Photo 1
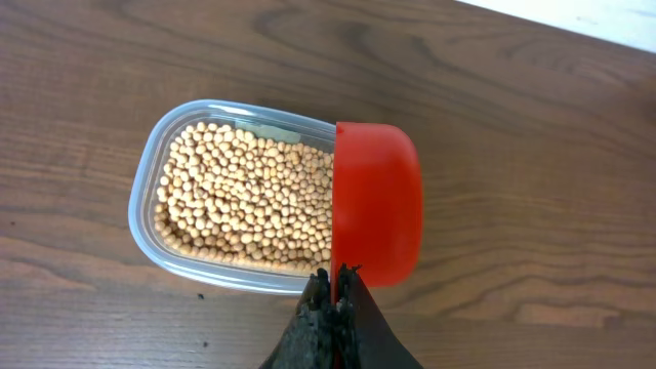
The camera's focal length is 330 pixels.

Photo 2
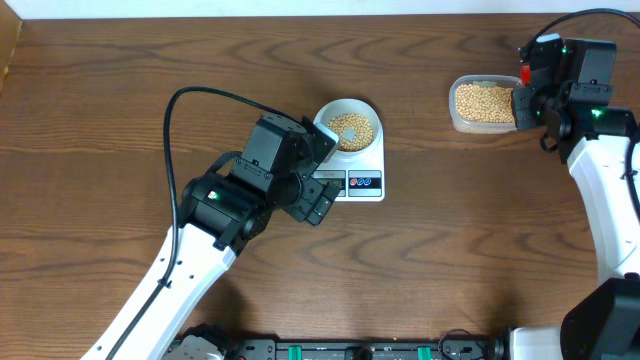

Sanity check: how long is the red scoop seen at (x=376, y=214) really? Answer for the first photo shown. 0.06m
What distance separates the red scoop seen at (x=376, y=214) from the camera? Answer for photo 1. 0.10m
